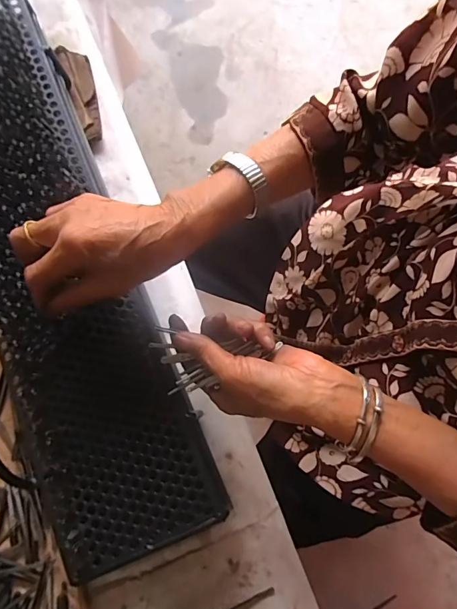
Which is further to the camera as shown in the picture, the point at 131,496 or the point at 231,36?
the point at 231,36

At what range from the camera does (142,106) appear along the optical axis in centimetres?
126.6

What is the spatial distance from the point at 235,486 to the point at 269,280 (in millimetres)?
258

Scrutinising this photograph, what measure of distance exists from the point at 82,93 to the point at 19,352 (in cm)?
34.3

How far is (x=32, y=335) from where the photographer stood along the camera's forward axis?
37.8 centimetres

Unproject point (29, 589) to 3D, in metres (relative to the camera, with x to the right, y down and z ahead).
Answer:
(-0.196, 0.284, 0.405)

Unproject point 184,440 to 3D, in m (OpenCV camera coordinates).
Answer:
(-0.039, 0.125, 0.367)

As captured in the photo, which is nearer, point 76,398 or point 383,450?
point 383,450

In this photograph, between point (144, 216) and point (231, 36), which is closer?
point (144, 216)

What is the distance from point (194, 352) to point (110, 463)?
0.137m

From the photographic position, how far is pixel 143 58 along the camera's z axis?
1315mm

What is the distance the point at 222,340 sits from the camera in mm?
355

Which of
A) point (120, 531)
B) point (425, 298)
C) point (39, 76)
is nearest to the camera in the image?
point (425, 298)

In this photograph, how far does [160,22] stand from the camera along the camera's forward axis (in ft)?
4.368

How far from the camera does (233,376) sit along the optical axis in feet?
0.999

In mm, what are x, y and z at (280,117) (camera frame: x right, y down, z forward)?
(161, -562, 1232)

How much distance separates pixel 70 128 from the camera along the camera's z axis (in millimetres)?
445

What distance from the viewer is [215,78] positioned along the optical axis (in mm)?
1319

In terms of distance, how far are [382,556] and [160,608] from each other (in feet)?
2.465

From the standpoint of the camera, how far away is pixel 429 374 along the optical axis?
34.8 centimetres

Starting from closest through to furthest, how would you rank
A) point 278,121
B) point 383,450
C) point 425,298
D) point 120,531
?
point 383,450
point 425,298
point 120,531
point 278,121

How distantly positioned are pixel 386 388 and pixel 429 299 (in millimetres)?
102

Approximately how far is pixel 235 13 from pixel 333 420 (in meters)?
1.469
